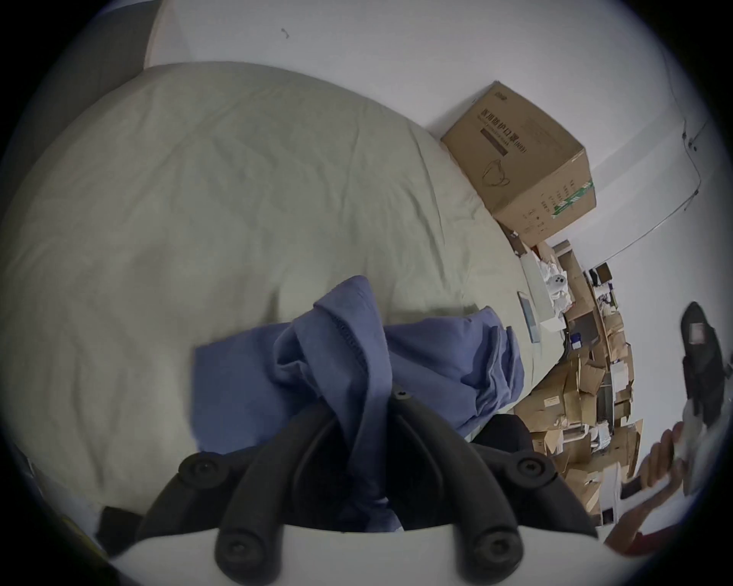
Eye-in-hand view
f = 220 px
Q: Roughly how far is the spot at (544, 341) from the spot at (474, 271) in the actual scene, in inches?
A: 18
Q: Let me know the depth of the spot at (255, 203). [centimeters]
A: 22
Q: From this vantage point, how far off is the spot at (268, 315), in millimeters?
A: 182
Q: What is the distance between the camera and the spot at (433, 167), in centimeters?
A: 58
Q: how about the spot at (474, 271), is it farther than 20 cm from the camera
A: yes
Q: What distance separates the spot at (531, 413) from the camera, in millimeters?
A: 1089
